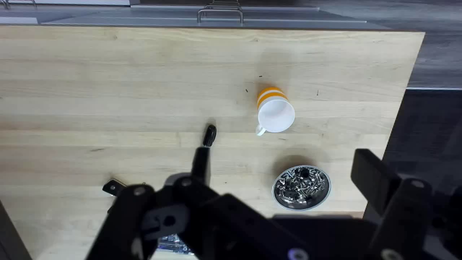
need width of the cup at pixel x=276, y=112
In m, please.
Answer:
0.073 metres
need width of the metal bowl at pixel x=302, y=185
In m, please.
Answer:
0.148 metres
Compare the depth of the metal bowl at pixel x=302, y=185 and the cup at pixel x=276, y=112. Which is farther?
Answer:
the metal bowl
